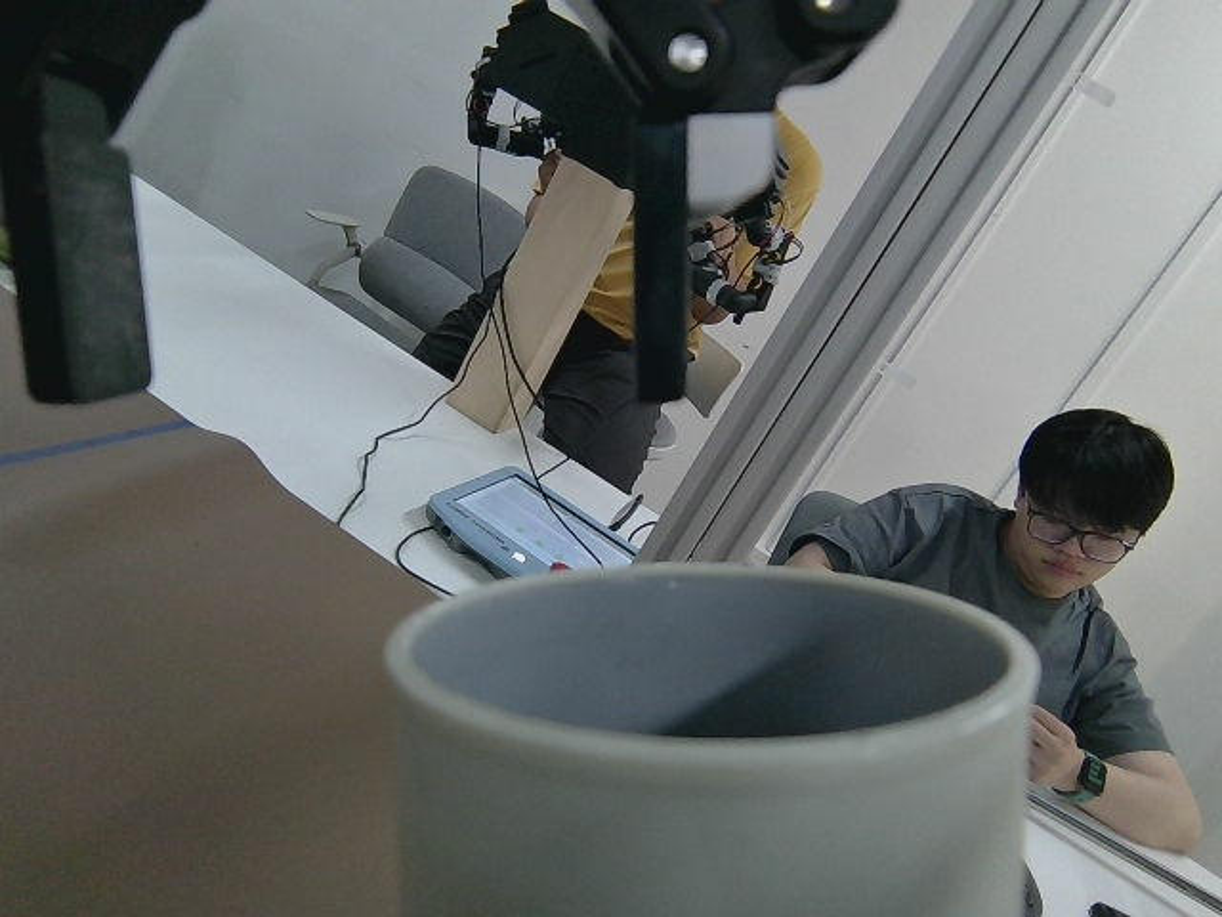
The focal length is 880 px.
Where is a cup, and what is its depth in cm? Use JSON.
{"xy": [707, 801], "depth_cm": 8.2}
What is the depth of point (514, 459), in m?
1.26
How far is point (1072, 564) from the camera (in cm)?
122.7
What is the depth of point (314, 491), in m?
0.92
